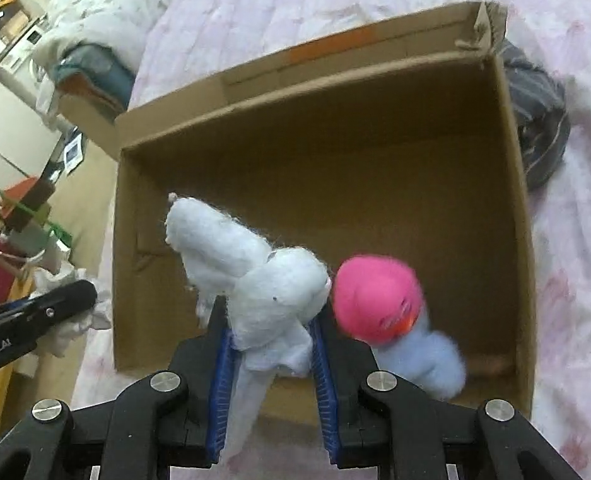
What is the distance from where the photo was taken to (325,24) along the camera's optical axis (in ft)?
1.739

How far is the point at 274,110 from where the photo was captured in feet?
0.748

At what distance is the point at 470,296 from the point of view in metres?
0.246

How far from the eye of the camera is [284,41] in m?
0.568

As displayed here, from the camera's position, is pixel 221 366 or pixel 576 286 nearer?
pixel 221 366

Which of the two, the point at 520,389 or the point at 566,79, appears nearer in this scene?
the point at 520,389

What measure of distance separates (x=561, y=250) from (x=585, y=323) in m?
0.057

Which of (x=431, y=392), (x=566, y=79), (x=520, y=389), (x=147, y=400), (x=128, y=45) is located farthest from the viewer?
(x=128, y=45)

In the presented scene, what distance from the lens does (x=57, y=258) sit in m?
1.499

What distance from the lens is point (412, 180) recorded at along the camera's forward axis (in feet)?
0.905

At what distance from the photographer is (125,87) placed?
57.5cm

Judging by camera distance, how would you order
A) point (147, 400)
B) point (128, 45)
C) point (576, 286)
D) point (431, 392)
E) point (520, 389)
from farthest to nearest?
point (128, 45)
point (576, 286)
point (431, 392)
point (520, 389)
point (147, 400)

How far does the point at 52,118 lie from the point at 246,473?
102.0 cm

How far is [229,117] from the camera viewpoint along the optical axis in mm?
236

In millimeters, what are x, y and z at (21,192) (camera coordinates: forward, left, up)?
(1443, 1246, 195)

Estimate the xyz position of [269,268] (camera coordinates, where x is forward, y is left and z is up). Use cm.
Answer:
(10.0, 0.7, -0.7)

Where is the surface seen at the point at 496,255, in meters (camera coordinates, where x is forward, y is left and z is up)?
(0.241, -0.138, -0.013)

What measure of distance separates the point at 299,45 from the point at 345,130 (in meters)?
0.165

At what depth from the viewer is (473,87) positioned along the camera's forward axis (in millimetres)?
187

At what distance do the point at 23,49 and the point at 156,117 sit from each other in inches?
115.65

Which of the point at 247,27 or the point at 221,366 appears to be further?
the point at 247,27

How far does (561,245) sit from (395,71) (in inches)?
6.94

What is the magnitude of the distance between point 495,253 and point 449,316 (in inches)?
2.11
